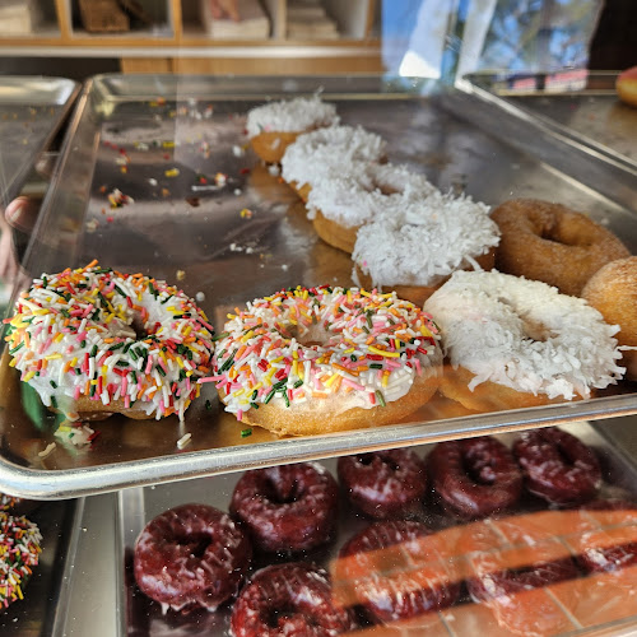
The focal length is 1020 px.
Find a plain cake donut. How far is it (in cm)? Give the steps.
Position in the image: (553, 243)
Edges: (493, 219), (628, 255)
Apparent size = √((628 − 493)² + (255 − 219)²) = 140 px
Real size ≈ 8.5 cm
Depth = focal length × real size / apparent size = 1020 × 8.5 / 140 = 61.9 cm
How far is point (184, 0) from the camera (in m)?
0.632
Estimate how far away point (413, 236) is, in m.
0.615
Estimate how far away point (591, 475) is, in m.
0.577
